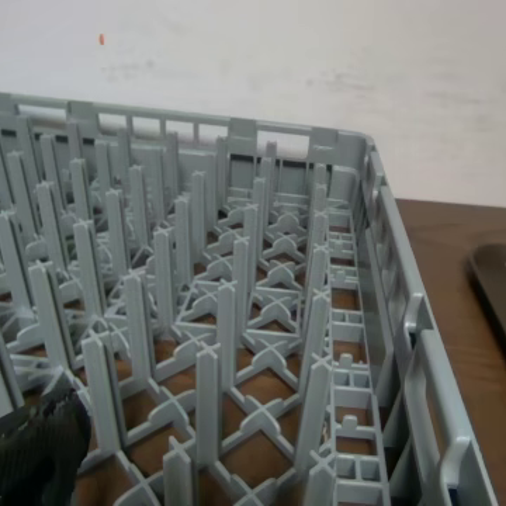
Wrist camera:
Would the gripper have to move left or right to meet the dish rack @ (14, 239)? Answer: The answer is left.
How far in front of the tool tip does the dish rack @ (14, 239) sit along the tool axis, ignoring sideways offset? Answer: Approximately 0.212m.
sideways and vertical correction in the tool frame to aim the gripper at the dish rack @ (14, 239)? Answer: Go 0.196m to the left and 0.056m down.
